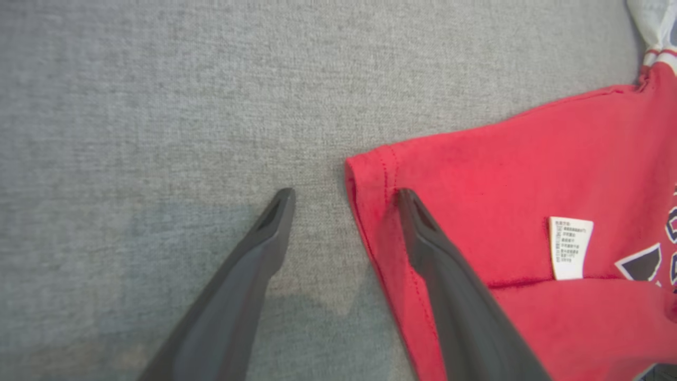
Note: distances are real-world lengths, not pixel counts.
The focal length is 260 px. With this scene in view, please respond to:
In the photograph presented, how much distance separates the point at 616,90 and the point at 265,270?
24.1 centimetres

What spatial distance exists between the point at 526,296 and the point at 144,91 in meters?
0.180

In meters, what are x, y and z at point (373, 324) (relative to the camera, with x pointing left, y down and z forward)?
(-0.014, 0.057, 0.103)

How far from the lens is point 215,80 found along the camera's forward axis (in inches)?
3.48

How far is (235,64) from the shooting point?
91 millimetres

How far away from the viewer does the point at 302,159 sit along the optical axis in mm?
96

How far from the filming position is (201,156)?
86mm

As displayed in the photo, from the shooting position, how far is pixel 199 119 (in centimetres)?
8.6

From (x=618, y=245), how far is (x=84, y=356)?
0.266m

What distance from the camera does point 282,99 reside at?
0.312 ft

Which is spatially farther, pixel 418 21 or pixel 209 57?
pixel 418 21

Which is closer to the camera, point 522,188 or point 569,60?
point 522,188

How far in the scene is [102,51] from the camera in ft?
0.258

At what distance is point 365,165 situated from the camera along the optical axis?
0.099 metres

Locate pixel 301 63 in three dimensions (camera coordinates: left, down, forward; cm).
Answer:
(1.4, -4.6, 9.8)

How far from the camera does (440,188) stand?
0.370ft

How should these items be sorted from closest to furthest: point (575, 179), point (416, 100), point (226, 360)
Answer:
point (226, 360)
point (416, 100)
point (575, 179)

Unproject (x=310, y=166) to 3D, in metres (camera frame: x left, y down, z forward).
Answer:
(0.011, -0.006, 0.097)

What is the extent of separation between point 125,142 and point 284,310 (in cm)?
7.7

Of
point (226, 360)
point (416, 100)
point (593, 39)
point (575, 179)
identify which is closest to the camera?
point (226, 360)

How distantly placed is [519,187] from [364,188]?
85mm

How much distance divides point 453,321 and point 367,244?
4.4 cm

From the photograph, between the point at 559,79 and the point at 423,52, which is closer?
the point at 423,52
